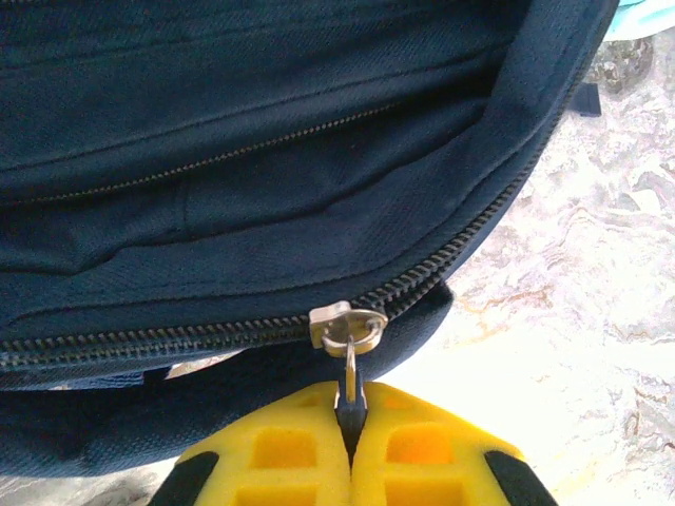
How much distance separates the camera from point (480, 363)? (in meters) Approx. 0.229 m
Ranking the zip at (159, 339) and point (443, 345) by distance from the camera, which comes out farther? Point (443, 345)
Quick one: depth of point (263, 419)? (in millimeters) Approx. 74 mm
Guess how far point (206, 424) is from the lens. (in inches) Approx. 4.4 in
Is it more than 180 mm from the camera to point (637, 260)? Yes
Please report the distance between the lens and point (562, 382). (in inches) Approx. 9.9 in
